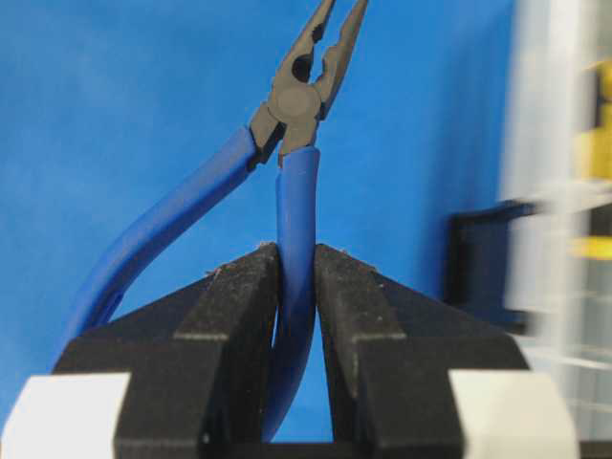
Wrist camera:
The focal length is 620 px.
Operator: So how far away from us is the nipper @ (297, 191) in this picture? (Use skip if it's out of view.)
Robot: 13.6 cm
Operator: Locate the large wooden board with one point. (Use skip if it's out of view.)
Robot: skip
